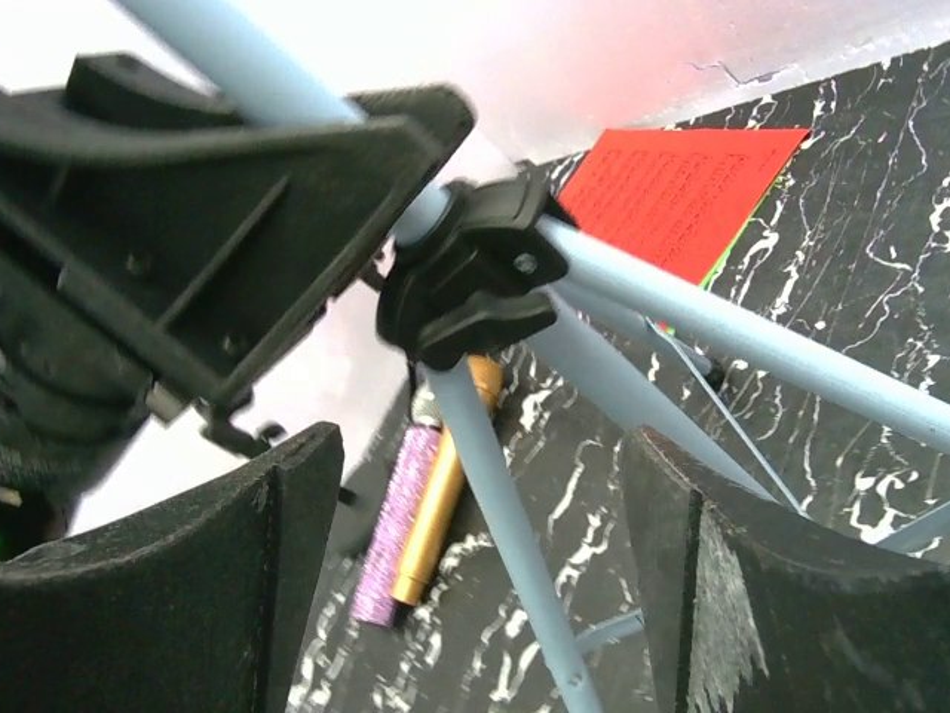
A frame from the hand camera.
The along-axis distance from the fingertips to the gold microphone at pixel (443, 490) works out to 0.20 metres.
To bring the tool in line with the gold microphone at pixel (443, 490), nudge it left.
